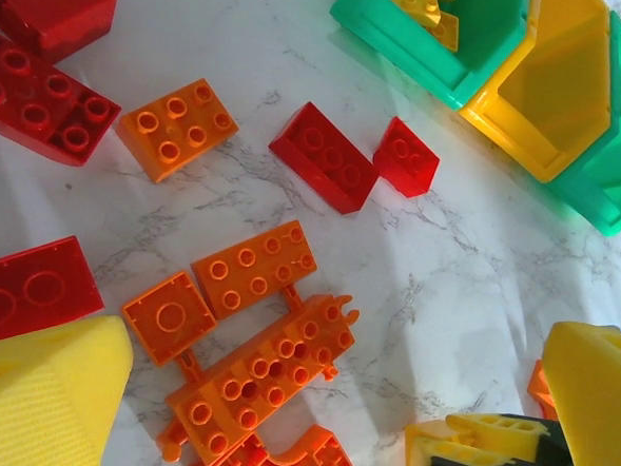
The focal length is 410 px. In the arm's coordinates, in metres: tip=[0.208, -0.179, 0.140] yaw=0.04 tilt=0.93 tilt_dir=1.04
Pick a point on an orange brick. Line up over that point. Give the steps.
Orange brick: at (168, 133)
Going straight down, the gripper lands at: (185, 321)
Error right in the image ≈ -0.018 m
Error up in the image ≈ 0.086 m
Image right, in the arm's axes = (cos(yaw), sin(yaw)) = (cos(0.04), sin(0.04)) = (0.999, 0.040)
Image up, in the arm's axes = (-sin(yaw), cos(yaw)) = (-0.040, 0.999)
Move = error right · image right + error up · image up = -0.018 · (0.999, 0.040) + 0.086 · (-0.040, 0.999) = (-0.021, 0.085) m
Goal = tip + move = (0.208, -0.179) + (-0.021, 0.085) = (0.187, -0.094) m
Distance to move = √((-0.021)² + 0.085²) = 0.088 m
Lined up before moving (within 0.02 m)? 0.088 ≥ 0.02, so no
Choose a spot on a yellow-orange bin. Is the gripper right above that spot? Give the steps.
Yellow-orange bin: at (542, 107)
Going straight down, the gripper lands at: (185, 321)
Error right in the image ≈ 0.312 m
Error up in the image ≈ 0.195 m
Image right, in the arm's axes = (cos(yaw), sin(yaw)) = (cos(0.04), sin(0.04)) = (0.999, 0.040)
Image up, in the arm's axes = (-sin(yaw), cos(yaw)) = (-0.040, 0.999)
Move = error right · image right + error up · image up = 0.312 · (0.999, 0.040) + 0.195 · (-0.040, 0.999) = (0.304, 0.207) m
Goal = tip + move = (0.208, -0.179) + (0.304, 0.207) = (0.512, 0.028) m
Distance to move = √(0.304² + 0.207²) = 0.368 m
Lined up (within 0.02 m)? 0.368 ≥ 0.02, so no
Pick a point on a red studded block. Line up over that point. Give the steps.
Red studded block: at (310, 144)
Going straight down, the gripper lands at: (185, 321)
Error right in the image ≈ 0.061 m
Error up in the image ≈ 0.099 m
Image right, in the arm's axes = (cos(yaw), sin(yaw)) = (cos(0.04), sin(0.04)) = (0.999, 0.040)
Image up, in the arm's axes = (-sin(yaw), cos(yaw)) = (-0.040, 0.999)
Move = error right · image right + error up · image up = 0.061 · (0.999, 0.040) + 0.099 · (-0.040, 0.999) = (0.057, 0.101) m
Goal = tip + move = (0.208, -0.179) + (0.057, 0.101) = (0.265, -0.078) m
Distance to move = √(0.057² + 0.101²) = 0.116 m
Lined up before moving (within 0.02 m)? 0.116 ≥ 0.02, so no
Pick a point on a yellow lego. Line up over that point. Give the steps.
Yellow lego: at (419, 2)
Going straight down, the gripper lands at: (185, 321)
Error right in the image ≈ 0.136 m
Error up in the image ≈ 0.218 m
Image right, in the arm's axes = (cos(yaw), sin(yaw)) = (cos(0.04), sin(0.04)) = (0.999, 0.040)
Image up, in the arm's axes = (-sin(yaw), cos(yaw)) = (-0.040, 0.999)
Move = error right · image right + error up · image up = 0.136 · (0.999, 0.040) + 0.218 · (-0.040, 0.999) = (0.127, 0.223) m
Goal = tip + move = (0.208, -0.179) + (0.127, 0.223) = (0.335, 0.044) m
Distance to move = √(0.127² + 0.223²) = 0.257 m
Lined up before moving (within 0.02 m)? 0.257 ≥ 0.02, so no
